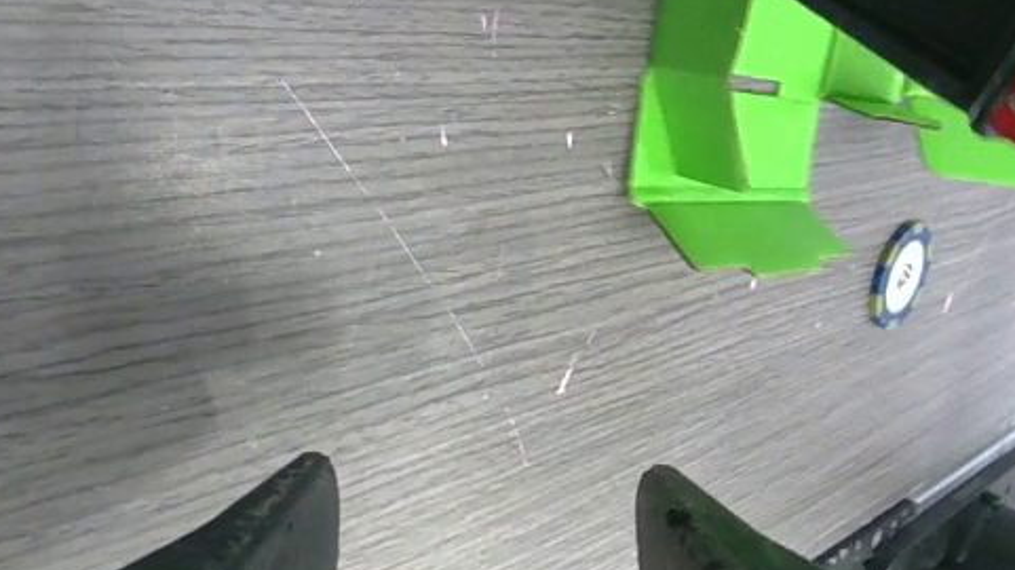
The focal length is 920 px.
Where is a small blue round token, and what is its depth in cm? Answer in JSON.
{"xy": [897, 279], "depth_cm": 33.2}
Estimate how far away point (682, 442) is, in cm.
26.8
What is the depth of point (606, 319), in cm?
22.3
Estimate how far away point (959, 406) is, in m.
0.432
